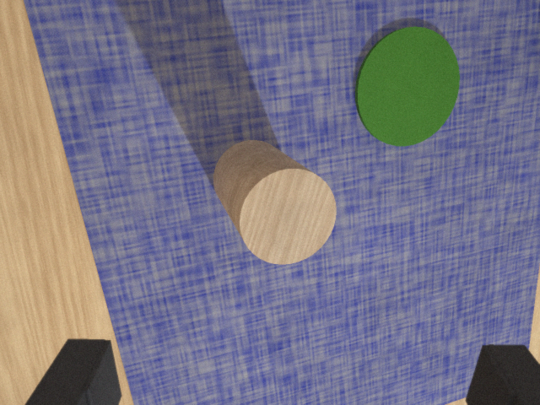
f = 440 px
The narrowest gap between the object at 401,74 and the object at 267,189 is 7 centimeters.
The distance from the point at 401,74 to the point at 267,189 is 16 centimeters.
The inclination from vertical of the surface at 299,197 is 90 degrees.
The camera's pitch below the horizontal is 65 degrees.
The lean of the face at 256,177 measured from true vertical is 0 degrees.
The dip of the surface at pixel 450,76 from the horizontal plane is 0 degrees.
